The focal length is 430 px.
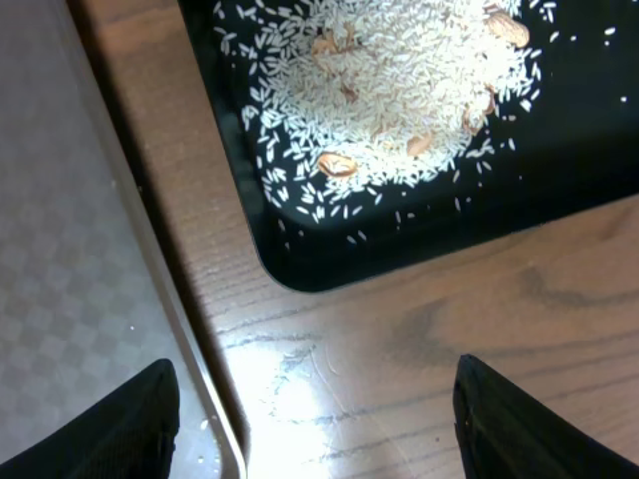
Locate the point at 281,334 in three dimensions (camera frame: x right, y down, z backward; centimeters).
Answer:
(-2.1, 5.3, -24.1)

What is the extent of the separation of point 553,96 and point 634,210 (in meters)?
0.082

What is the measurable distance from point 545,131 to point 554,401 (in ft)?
0.518

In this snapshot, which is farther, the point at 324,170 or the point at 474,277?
the point at 474,277

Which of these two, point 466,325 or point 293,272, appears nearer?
point 293,272

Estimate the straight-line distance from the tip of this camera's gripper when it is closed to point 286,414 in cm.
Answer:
16.7

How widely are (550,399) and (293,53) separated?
0.808 feet

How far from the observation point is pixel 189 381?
0.236 metres

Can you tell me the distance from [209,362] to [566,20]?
0.873ft

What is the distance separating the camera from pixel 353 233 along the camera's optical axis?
23.5 cm

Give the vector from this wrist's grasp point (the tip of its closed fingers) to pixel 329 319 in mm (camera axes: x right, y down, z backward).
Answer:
(8, 11, -148)

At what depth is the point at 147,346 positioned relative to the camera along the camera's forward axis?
0.233 metres

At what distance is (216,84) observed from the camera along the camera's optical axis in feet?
0.724

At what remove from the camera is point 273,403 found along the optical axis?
24.6 centimetres

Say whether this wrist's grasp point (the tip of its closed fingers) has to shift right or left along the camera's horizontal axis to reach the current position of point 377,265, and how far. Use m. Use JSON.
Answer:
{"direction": "right", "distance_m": 0.032}

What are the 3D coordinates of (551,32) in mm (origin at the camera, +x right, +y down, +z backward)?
(122, -109, -229)

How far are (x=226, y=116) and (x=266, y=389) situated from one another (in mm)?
152

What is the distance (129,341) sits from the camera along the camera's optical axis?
232mm

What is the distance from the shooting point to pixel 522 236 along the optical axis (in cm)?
24.5

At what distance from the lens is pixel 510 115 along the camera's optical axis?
233mm

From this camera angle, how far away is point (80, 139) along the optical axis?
21.8 cm

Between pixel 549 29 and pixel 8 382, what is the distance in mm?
346

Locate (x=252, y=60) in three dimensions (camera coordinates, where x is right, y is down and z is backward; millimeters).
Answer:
(-35, -92, -220)

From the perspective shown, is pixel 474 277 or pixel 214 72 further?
pixel 474 277

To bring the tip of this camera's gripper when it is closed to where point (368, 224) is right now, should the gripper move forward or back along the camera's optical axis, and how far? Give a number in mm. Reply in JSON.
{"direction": "forward", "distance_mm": 140}
